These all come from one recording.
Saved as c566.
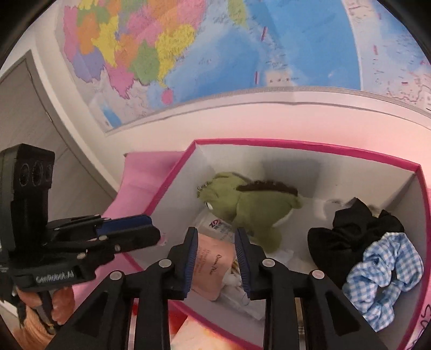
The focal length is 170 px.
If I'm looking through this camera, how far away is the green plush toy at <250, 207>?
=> 0.170 m from the camera.
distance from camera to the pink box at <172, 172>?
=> The camera is 0.200 m from the pink box at <172, 172>.
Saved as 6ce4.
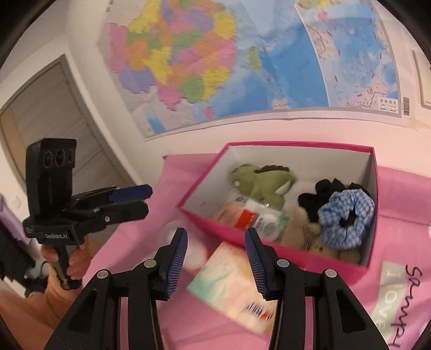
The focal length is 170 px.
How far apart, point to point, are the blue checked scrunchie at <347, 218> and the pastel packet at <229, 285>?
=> Roughly 0.161 m.
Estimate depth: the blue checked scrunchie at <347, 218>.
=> I'd say 0.149 m.
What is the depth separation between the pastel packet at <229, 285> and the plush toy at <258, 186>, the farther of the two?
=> Around 0.109 m, I think.
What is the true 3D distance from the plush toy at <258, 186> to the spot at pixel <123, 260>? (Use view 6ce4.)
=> Best guess: 0.373 m.
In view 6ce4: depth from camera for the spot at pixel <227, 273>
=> Looks like 0.183 m.
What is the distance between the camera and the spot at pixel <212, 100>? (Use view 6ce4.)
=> Looks like 0.340 m.
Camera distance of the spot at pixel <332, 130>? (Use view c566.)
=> Looks like 0.146 m.
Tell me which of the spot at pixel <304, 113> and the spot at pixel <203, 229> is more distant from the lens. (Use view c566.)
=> The spot at pixel <203, 229>, I'd say.
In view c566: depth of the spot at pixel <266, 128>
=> Around 0.200 m.
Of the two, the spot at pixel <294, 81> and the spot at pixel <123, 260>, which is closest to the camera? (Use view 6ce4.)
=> The spot at pixel <294, 81> is closer to the camera.
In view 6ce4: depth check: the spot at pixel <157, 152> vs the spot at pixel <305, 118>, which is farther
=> The spot at pixel <157, 152> sits farther back.
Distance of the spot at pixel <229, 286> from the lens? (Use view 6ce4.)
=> It's 0.167 m away.
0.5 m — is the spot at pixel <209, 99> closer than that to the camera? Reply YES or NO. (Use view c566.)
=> YES
